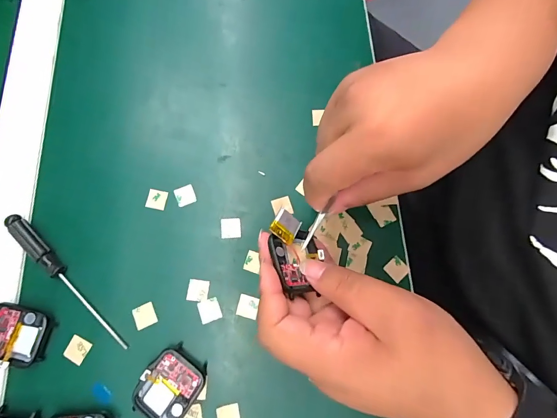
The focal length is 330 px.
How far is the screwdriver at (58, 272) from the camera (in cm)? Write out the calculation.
Edges: (8, 216), (126, 349)
Real size parallel to the image plane ≈ 13.2 cm
Size in the image = √((126 − 8)² + (349 − 216)²) = 178 px
Depth = focal length × real size ÷ size in the image = 330 × 13.2 ÷ 178 = 24.5 cm
